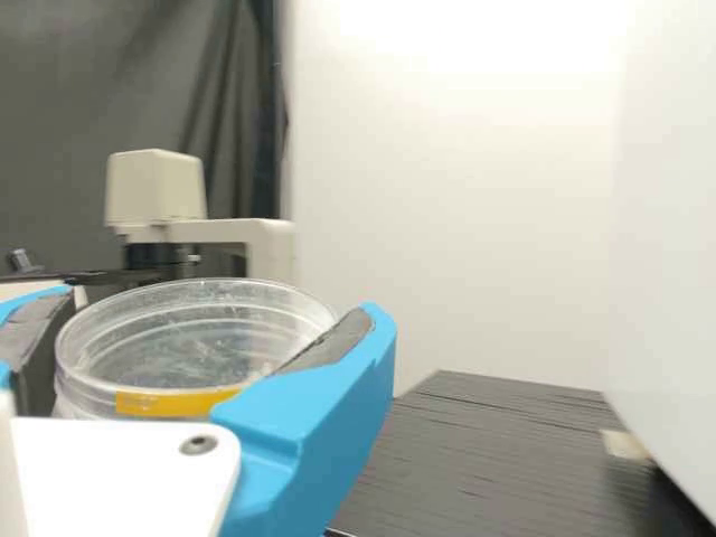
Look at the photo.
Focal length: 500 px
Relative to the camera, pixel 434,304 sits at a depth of 1.23 m.
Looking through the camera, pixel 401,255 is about 1.26 m away.
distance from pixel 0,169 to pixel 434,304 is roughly 0.92 m
